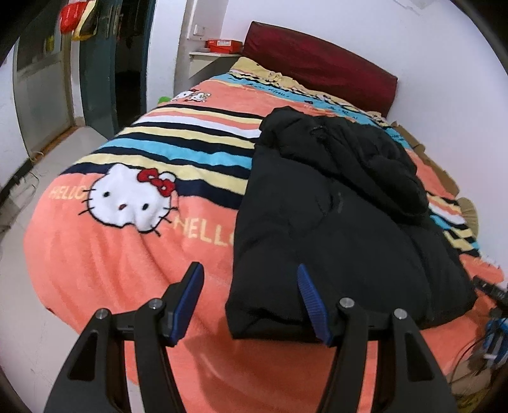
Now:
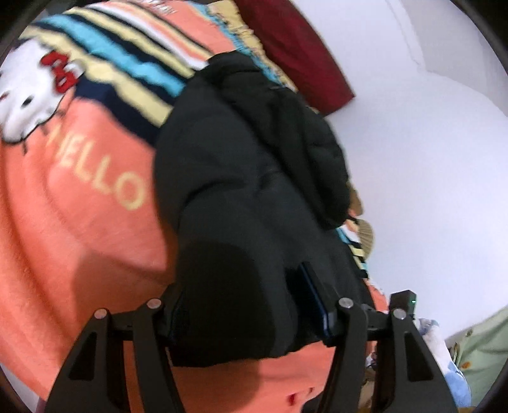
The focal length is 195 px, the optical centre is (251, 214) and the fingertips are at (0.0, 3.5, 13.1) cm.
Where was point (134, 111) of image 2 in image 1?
[225, 191]
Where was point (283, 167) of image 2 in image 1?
[352, 187]
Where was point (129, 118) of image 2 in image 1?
[223, 198]
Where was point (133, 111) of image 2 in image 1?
[224, 191]
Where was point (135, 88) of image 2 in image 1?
[218, 174]
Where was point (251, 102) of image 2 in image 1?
[306, 148]
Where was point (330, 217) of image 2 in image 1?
[408, 212]
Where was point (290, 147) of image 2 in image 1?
[350, 168]
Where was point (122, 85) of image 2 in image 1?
[208, 176]
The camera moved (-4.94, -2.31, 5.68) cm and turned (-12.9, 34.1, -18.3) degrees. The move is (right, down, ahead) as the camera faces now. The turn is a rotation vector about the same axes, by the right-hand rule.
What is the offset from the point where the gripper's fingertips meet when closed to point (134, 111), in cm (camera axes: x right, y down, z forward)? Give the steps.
Same point in image 1: (225, 191)
Lens distortion: too large to triangulate
Estimated depth ≈ 14.5 cm
Right of the camera ≈ -11.4 cm
Down from the camera ≈ -9.9 cm
From the fingertips = (right, down, depth) − fingertips = (-11.4, -9.9, 14.5) − (0.0, 3.5, 13.1) = (-11.4, -13.4, 1.4) cm
Between the fingers? no
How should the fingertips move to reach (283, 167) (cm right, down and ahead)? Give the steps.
Same point in image 1: (352, 187)
Lens distortion: too large to triangulate
Estimated depth ≈ 27.7 cm
Right of the camera ≈ 4.7 cm
Down from the camera ≈ -6.8 cm
From the fingertips = (right, down, depth) − fingertips = (4.7, -6.8, 27.7) − (0.0, 3.5, 13.1) = (4.7, -10.3, 14.6) cm
Between the fingers? no
